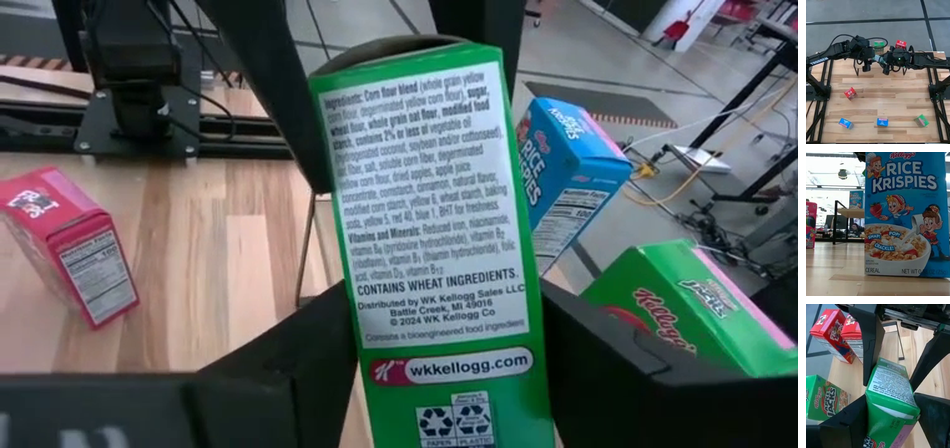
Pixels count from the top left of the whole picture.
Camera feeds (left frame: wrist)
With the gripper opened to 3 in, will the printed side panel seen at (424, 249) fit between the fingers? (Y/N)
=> Y.
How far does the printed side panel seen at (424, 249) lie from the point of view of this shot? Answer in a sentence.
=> In camera coordinates, the printed side panel seen at (424, 249) has a depth of 8.4 cm.
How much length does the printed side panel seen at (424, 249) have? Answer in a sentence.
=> The object referred to as the printed side panel seen at (424, 249) is roughly 5.6 cm long.
